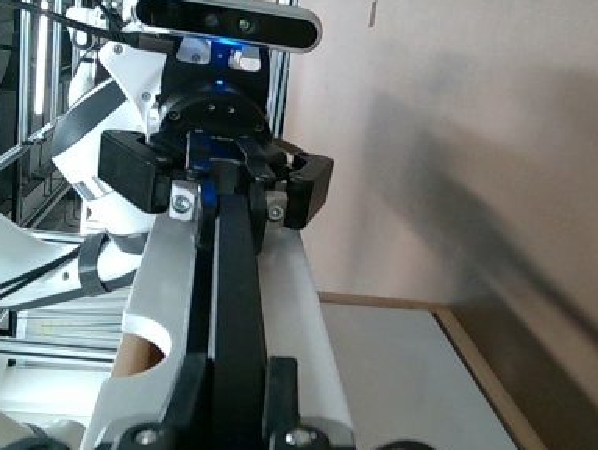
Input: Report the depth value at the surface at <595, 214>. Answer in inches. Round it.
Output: 10 inches
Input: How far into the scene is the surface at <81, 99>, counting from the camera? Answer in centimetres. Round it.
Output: 43 centimetres
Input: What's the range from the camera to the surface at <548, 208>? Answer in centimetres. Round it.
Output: 30 centimetres
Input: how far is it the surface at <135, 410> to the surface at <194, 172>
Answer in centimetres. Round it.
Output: 13 centimetres
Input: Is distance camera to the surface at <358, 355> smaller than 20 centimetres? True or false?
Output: false
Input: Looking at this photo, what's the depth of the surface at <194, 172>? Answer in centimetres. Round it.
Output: 28 centimetres
